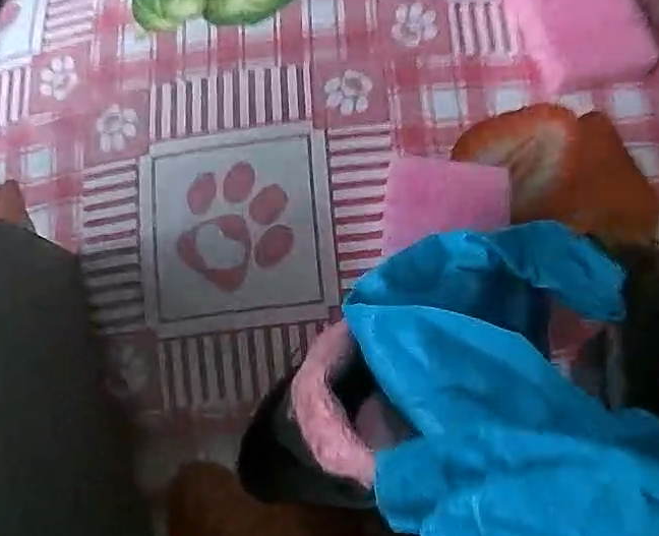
Estimate depth: the pink checked tablecloth at (x=241, y=147). Roughly is fine. It may not be in the frame, in which case answer "skip".
about 24 centimetres
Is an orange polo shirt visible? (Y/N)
N
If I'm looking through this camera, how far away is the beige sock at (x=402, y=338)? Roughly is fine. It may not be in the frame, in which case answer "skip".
skip
Please estimate how far pixel (x=30, y=486) lies from pixel (x=357, y=473). Roughly is fine.
about 9 centimetres
